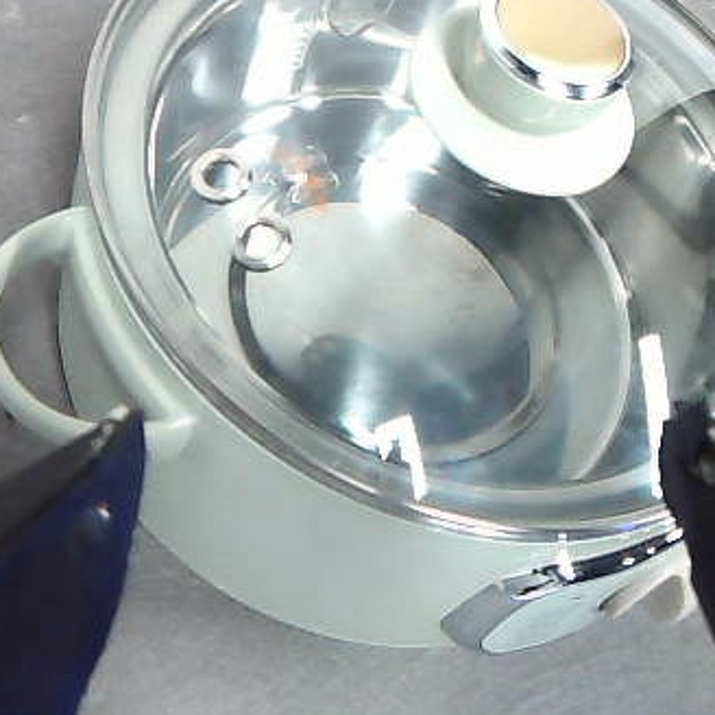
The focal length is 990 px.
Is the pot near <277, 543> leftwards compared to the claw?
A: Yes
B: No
A

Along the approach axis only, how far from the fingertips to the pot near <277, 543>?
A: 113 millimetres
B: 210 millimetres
A

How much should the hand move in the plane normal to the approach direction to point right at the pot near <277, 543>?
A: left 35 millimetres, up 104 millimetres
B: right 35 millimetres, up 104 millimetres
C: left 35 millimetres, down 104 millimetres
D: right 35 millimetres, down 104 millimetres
C

